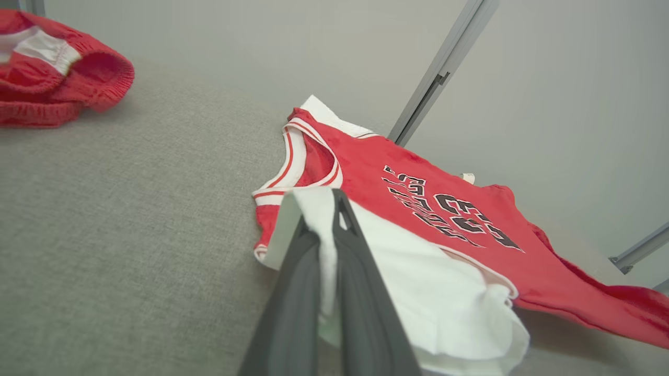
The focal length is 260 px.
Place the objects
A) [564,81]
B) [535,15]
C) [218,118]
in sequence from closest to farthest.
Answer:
[218,118], [535,15], [564,81]

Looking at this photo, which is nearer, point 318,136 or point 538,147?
point 318,136

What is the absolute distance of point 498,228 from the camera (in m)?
0.335

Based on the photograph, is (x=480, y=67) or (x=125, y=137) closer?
(x=125, y=137)

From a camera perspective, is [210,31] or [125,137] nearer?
[125,137]

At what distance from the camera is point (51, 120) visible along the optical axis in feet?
0.641

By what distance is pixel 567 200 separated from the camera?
0.827 metres

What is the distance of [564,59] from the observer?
601mm

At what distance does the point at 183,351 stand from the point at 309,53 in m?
0.651

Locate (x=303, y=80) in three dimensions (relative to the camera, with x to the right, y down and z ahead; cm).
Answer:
(-7.8, -27.2, 67.0)

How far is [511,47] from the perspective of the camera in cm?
59.9

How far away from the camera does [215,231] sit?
0.609 feet

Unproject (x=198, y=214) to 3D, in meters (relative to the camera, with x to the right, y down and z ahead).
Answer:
(-0.101, 0.023, 0.191)

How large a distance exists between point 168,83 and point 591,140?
103.9 centimetres

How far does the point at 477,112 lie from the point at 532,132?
17.8cm

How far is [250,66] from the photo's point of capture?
2.163ft

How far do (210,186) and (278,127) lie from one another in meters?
0.159

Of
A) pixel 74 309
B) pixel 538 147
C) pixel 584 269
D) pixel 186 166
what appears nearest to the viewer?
pixel 74 309

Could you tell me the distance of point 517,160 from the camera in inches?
30.08

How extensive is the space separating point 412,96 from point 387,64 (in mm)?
109

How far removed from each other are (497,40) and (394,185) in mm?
551

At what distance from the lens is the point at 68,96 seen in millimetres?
197

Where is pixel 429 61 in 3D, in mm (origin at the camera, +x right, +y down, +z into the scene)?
(241, -302, 628)
